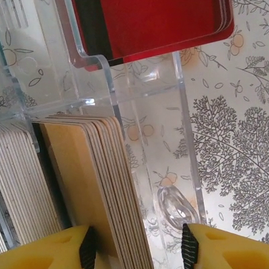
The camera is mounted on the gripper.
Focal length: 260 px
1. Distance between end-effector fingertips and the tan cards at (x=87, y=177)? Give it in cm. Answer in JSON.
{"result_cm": 3.2}
